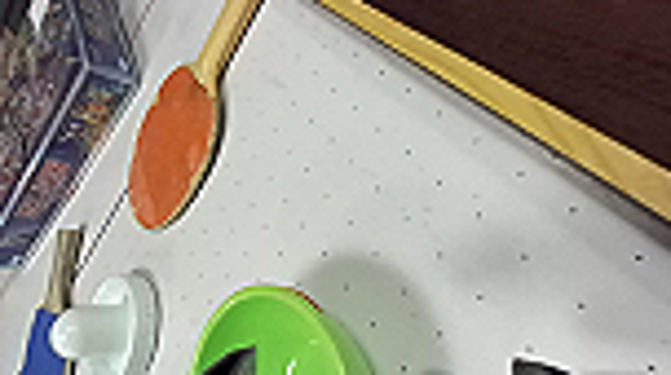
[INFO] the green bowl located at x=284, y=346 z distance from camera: 8.7 inches.
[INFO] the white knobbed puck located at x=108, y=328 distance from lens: 13.0 inches.
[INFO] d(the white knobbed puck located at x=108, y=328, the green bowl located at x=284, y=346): 7.9 inches.
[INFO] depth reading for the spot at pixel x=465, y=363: 6.8 inches.
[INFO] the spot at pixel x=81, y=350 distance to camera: 12.6 inches.
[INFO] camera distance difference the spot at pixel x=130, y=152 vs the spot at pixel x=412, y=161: 9.7 inches.
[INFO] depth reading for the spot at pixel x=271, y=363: 8.8 inches.
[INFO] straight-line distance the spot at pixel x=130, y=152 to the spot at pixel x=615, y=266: 18.3 inches.
